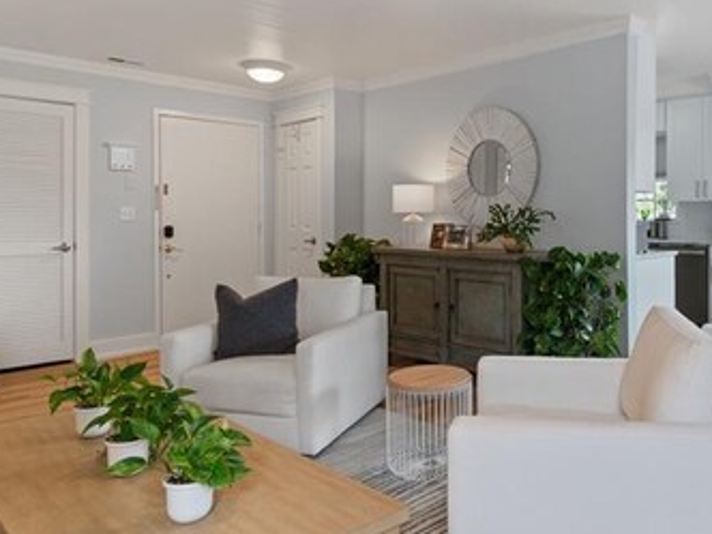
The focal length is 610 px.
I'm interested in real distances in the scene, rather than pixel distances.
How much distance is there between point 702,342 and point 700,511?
16.7 inches

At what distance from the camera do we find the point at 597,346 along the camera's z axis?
336 centimetres

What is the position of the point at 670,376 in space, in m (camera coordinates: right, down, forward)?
(0.85, 0.30, 1.54)

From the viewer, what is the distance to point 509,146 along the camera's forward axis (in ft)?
13.7

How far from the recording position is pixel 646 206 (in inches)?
142

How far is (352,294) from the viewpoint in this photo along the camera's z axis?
3449 millimetres

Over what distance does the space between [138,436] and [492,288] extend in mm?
2380

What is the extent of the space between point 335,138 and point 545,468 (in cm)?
417

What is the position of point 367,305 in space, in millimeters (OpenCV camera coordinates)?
(94, 214, 3560)

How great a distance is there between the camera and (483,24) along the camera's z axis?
144 inches

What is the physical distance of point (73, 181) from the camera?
5172 mm

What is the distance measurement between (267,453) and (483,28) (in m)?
2.92

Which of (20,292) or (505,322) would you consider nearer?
(505,322)

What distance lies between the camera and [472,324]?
3889 millimetres

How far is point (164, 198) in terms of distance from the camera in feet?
18.3

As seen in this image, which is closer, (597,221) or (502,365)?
(502,365)

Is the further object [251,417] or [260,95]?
[260,95]

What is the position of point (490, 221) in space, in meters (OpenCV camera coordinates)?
(0.97, -0.32, 4.25)

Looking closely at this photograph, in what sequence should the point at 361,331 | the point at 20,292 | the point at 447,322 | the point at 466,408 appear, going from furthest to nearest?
the point at 20,292 → the point at 447,322 → the point at 361,331 → the point at 466,408

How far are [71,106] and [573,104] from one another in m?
3.79

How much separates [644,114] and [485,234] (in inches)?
51.8

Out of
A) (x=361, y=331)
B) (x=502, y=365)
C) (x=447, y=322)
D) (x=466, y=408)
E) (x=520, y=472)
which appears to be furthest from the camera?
(x=447, y=322)

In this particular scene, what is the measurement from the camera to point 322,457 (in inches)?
116
